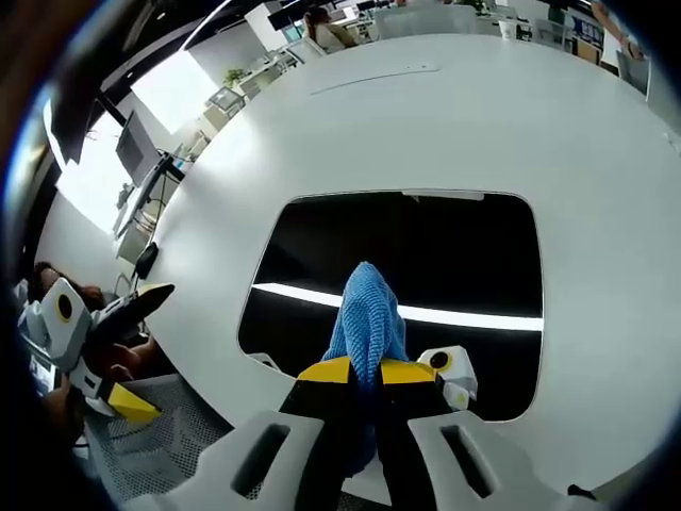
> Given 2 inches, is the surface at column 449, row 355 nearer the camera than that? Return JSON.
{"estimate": false}
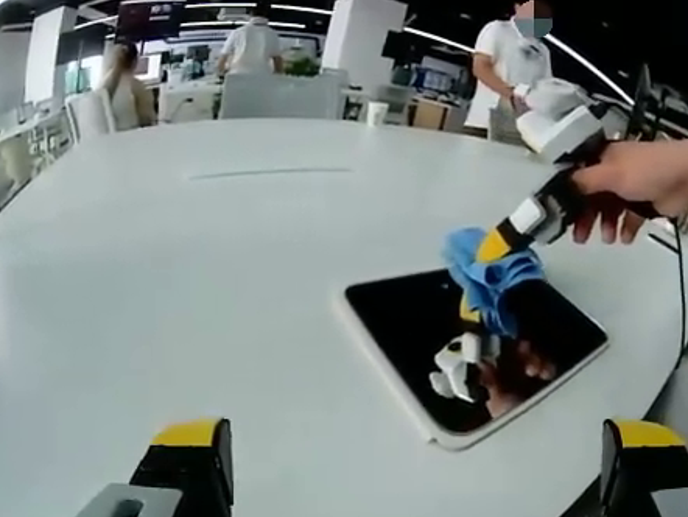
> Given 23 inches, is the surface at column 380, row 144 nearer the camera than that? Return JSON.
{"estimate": false}
